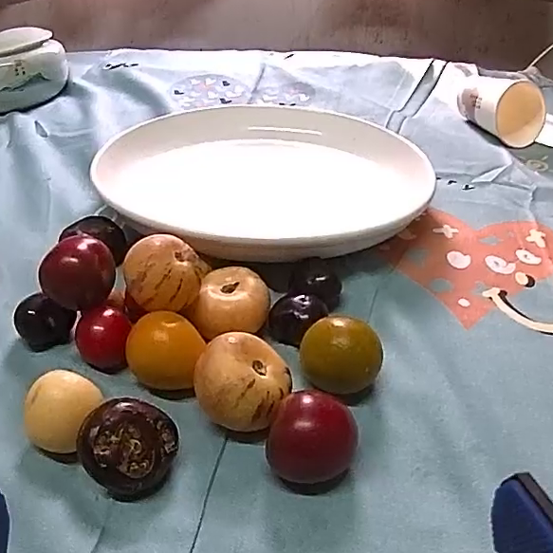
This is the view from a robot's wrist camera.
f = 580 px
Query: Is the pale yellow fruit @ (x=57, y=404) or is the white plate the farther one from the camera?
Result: white plate
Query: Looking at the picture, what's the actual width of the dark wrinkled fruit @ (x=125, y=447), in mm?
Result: 42
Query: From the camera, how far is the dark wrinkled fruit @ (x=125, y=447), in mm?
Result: 232
